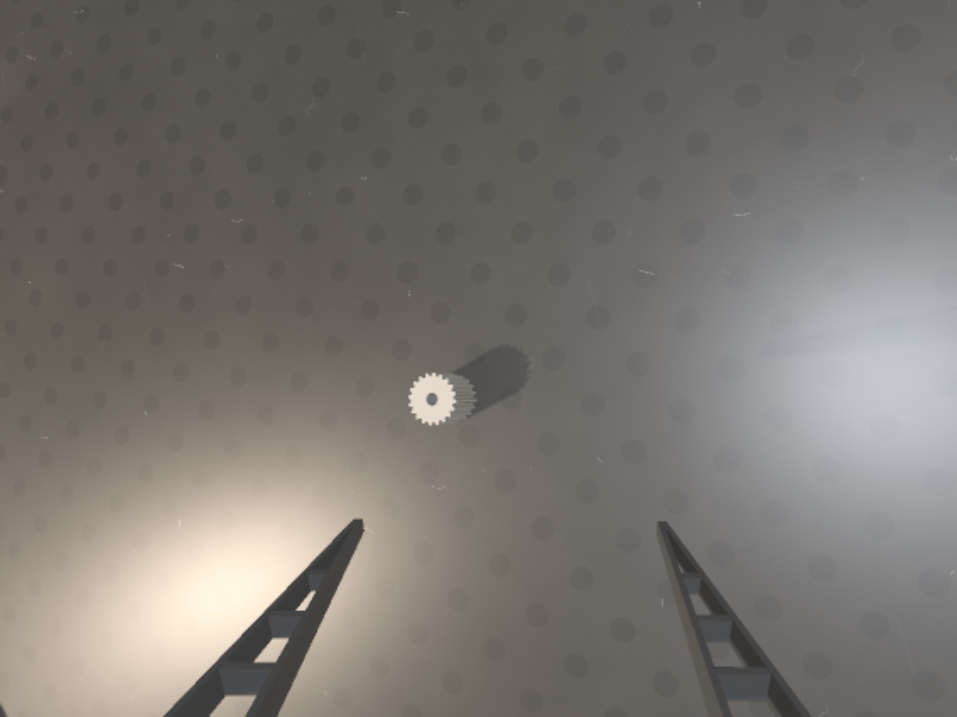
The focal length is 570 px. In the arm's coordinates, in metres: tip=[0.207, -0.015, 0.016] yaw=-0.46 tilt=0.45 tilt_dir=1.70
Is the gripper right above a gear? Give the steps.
Gear: pixel (441, 398)
Going straight down, the gripper lands at: (570, 481)
Gap right in the image ≈ -0.053 m
Gap up in the image ≈ 0.037 m
Image right, in the arm's axes = (cos(yaw), sin(yaw)) = (cos(-0.46), sin(-0.46)) = (0.896, -0.444)
Image up, in the arm's axes = (-sin(yaw), cos(yaw)) = (0.444, 0.896)
Move = gap right × image right + gap up × image up = -0.053 × (0.896, -0.444) + 0.037 × (0.444, 0.896) = (-0.031, 0.057) m
New position = tip + move = (0.207, -0.015) + (-0.031, 0.057) = (0.176, 0.042) m
Length of the move = √((-0.031)² + 0.057²) = 0.065 m
Lined up (within 0.02 m)? 0.065 ≥ 0.02, so no
